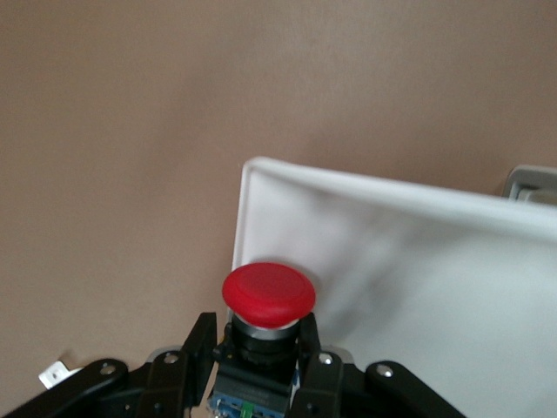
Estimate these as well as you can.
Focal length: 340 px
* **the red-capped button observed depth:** 0.138m.
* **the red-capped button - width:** 0.039m.
